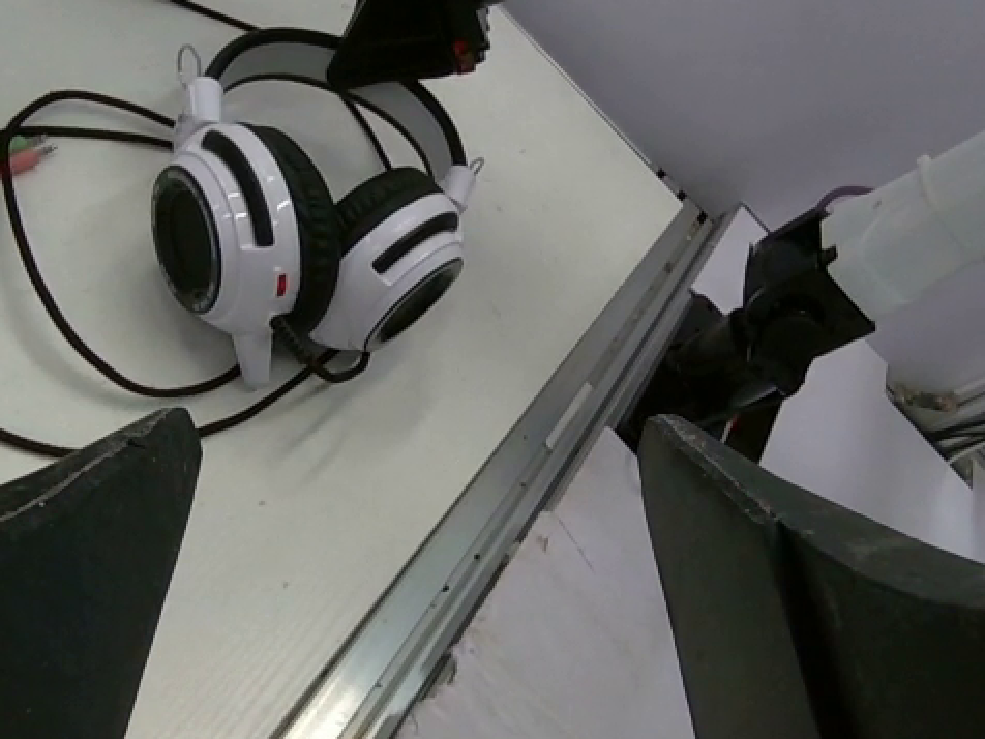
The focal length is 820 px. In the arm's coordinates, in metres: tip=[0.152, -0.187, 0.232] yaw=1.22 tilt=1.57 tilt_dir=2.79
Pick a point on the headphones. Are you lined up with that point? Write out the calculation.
Headphones: pixel (243, 239)
Where the gripper would land if lowered straight down: (102, 703)
Error right in the image ≈ -0.010 m (as if seen from straight overhead; perspective puts the point's pixel right of the landing spot)
Error up in the image ≈ 0.155 m
Image right, in the arm's axes = (cos(yaw), sin(yaw)) = (cos(1.22), sin(1.22)) = (0.344, 0.939)
Image up, in the arm's axes = (-sin(yaw), cos(yaw)) = (-0.939, 0.344)
Move = error right · image right + error up · image up = -0.010 · (0.344, 0.939) + 0.155 · (-0.939, 0.344) = (-0.149, 0.044) m
Target = tip + move = (0.152, -0.187) + (-0.149, 0.044) = (0.003, -0.143) m
Length of the move = √((-0.149)² + 0.044²) = 0.155 m
Lined up (within 0.02 m)? 0.155 ≥ 0.02, so no
